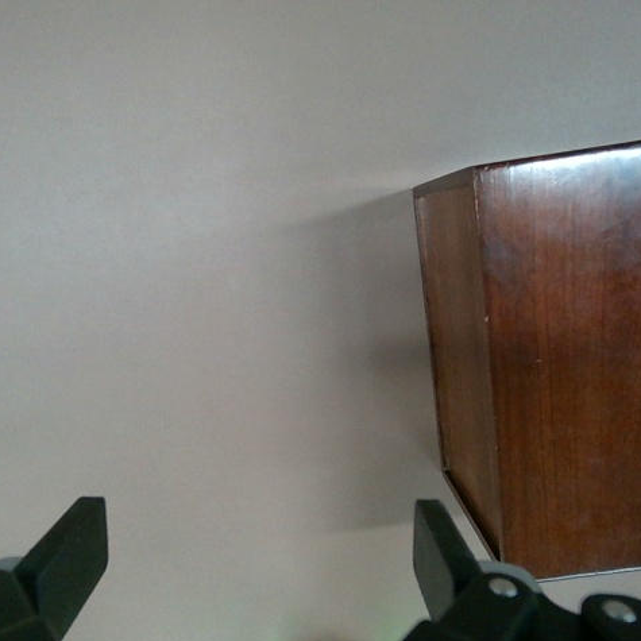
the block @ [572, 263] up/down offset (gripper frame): 9.1 cm up
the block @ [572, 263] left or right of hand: right
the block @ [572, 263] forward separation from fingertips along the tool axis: 23.2 cm
